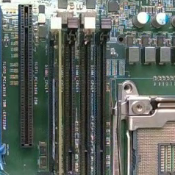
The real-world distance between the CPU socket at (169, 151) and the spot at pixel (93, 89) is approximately 6.5 centimetres.
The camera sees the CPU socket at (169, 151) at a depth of 20.2 centimetres.
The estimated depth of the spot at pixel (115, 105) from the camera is 19.6 centimetres.
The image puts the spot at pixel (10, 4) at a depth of 18.4 centimetres.
